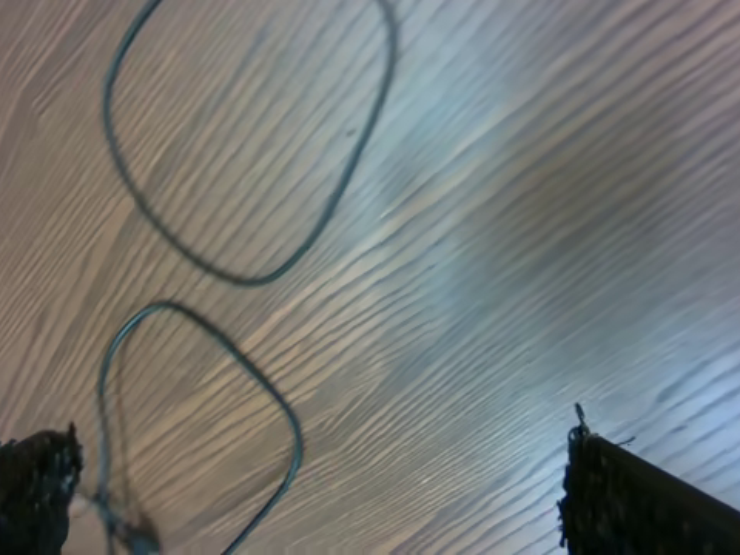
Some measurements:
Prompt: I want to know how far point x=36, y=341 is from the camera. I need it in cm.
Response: From the lens, point x=36, y=341 is about 36.2 cm away.

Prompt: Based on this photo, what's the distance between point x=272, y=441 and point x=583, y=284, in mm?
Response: A string stretched from point x=272, y=441 to point x=583, y=284 would measure 218 mm.

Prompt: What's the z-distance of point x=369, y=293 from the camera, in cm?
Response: Relative to the camera, point x=369, y=293 sits at a depth of 29.3 cm.

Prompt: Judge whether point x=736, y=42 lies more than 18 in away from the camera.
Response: No

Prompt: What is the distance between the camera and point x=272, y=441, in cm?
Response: The distance from the camera to point x=272, y=441 is 33.6 cm.

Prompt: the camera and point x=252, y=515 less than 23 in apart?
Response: Yes

